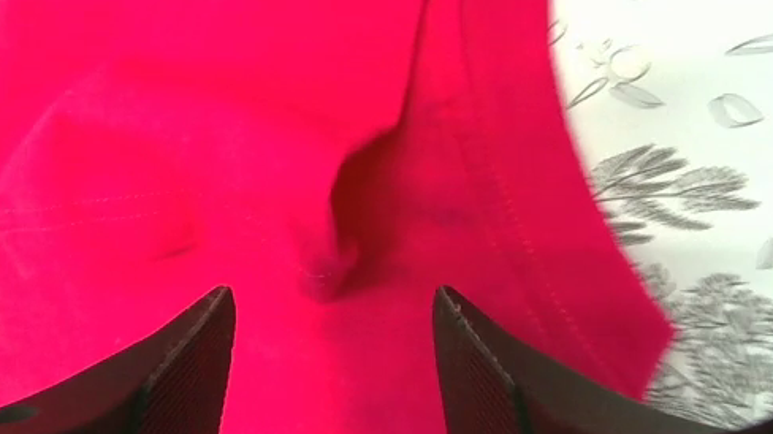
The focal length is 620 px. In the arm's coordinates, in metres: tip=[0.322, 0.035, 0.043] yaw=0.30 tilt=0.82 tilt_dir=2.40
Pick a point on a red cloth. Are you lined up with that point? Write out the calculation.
Red cloth: at (201, 62)
Where the gripper would land if lowered straight down: (383, 272)
Offset right in the image ≈ -0.058 m
Offset up in the image ≈ 0.059 m
Image right, in the arm's axes = (cos(yaw), sin(yaw)) = (cos(0.30), sin(0.30)) = (0.955, 0.296)
Image up, in the arm's axes = (-sin(yaw), cos(yaw)) = (-0.296, 0.955)
Move = offset right · image right + offset up · image up = -0.058 · (0.955, 0.296) + 0.059 · (-0.296, 0.955) = (-0.073, 0.039) m
Target = tip + move = (0.322, 0.035) + (-0.073, 0.039) = (0.249, 0.074) m
Length of the move = √((-0.073)² + 0.039²) = 0.083 m
Lined up (within 0.02 m)? 0.083 ≥ 0.02, so no
